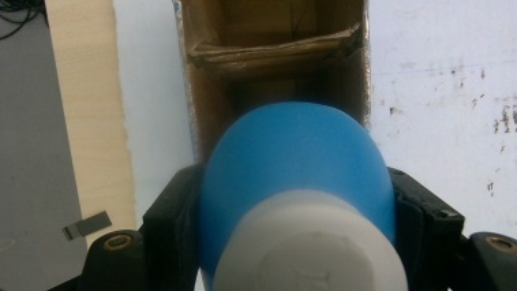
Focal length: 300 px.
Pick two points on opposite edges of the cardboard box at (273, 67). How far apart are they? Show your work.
Real span ~ 10.1 cm
Edges: (187, 80), (366, 55)
Span in pixels = sqrt((366 - 187)**2 + (80 - 55)**2) = 181 px
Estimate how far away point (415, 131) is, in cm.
33.0
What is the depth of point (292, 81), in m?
0.325
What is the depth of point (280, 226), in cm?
6.1
